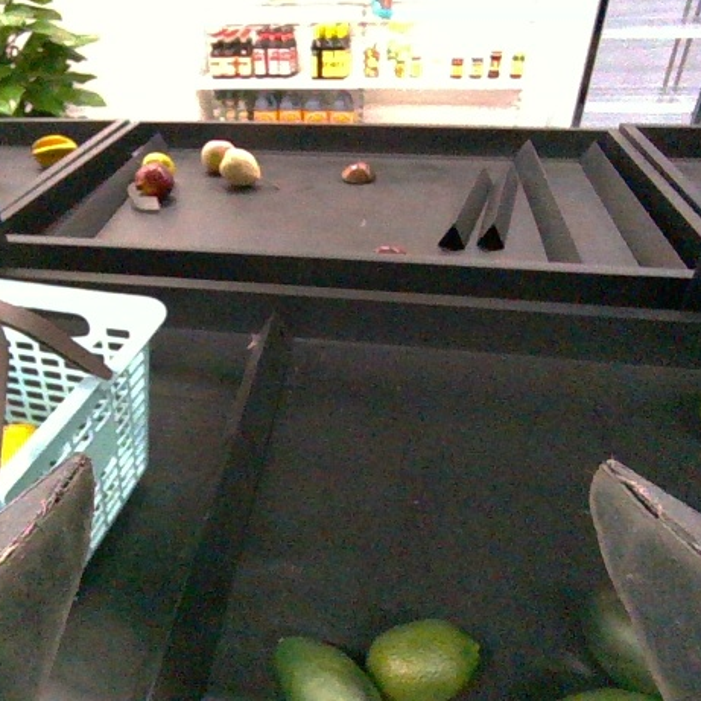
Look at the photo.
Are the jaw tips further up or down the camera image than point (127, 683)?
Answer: up
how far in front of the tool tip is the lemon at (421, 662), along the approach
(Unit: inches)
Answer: 7
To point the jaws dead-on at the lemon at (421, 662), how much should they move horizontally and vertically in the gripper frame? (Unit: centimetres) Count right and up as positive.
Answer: [8, -34]
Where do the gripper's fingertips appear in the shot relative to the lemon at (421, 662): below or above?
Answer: above
